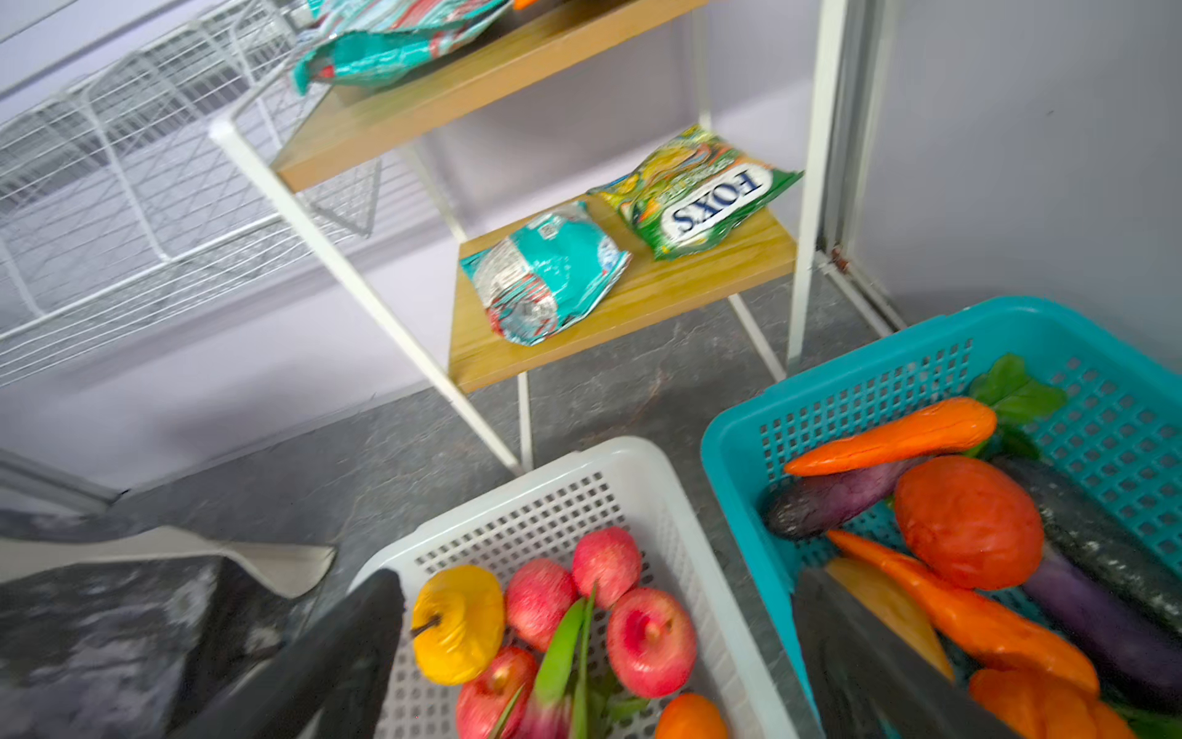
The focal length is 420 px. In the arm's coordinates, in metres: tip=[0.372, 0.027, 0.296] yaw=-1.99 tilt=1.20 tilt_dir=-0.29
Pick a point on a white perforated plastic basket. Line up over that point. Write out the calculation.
White perforated plastic basket: pixel (613, 483)
Where the gripper would land: (712, 681)
Error right in the picture ~ -0.051 m
Error up in the picture ~ 0.120 m
Picture right, in the arm's axes = (cos(yaw), sin(yaw)) = (cos(-1.99), sin(-1.99)) = (-0.407, -0.913)
Picture up, in the arm's axes = (-sin(yaw), cos(yaw)) = (0.913, -0.407)
Move = error right * picture right + error up * picture up = -0.051 * (-0.407, -0.913) + 0.120 * (0.913, -0.407) = (0.130, -0.002) m
Goal = tip + move = (0.372, 0.027) + (0.130, -0.002) = (0.502, 0.025) m
Distance to move = sqrt(0.130**2 + (-0.002)**2) = 0.130 m
Lined up to begin with (within 0.02 m)? 0.130 >= 0.02, so no
